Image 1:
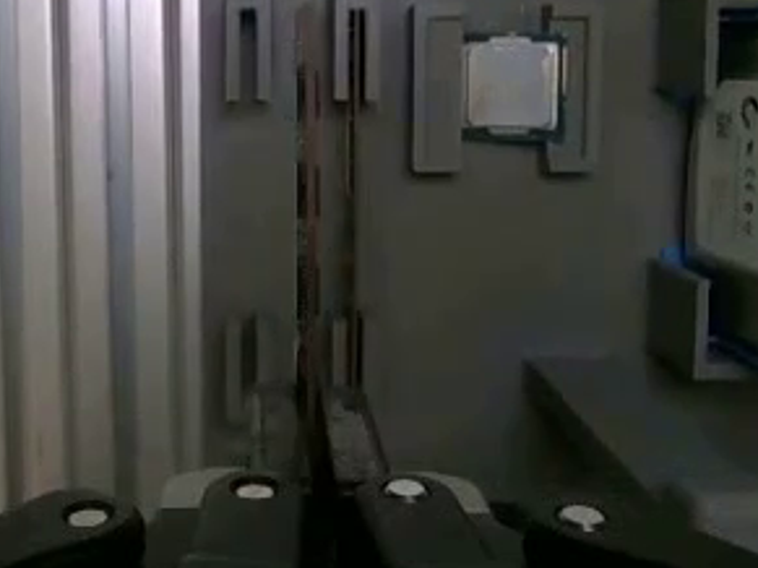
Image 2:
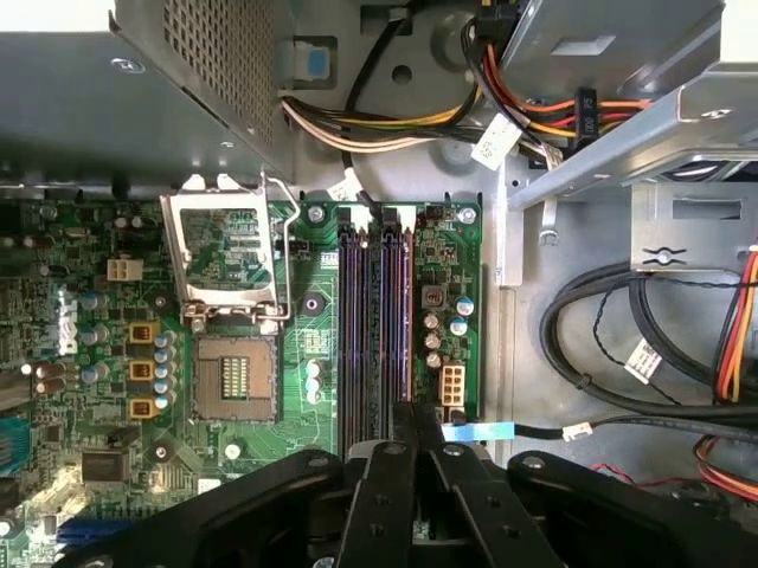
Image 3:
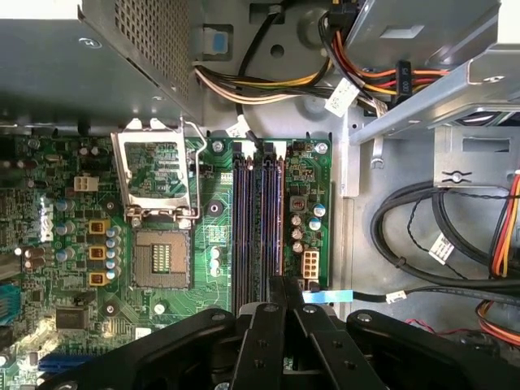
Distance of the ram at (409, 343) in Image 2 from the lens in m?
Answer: It's about 0.216m away.
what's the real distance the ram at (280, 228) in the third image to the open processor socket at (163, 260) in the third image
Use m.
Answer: It comes to 0.087m.
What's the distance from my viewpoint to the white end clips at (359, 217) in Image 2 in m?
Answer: I'd estimate 0.209m.
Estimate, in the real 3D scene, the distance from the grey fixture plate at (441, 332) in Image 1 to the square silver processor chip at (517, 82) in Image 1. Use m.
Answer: Around 0.093m.
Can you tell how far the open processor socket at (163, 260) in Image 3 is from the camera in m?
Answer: 0.229m or so.
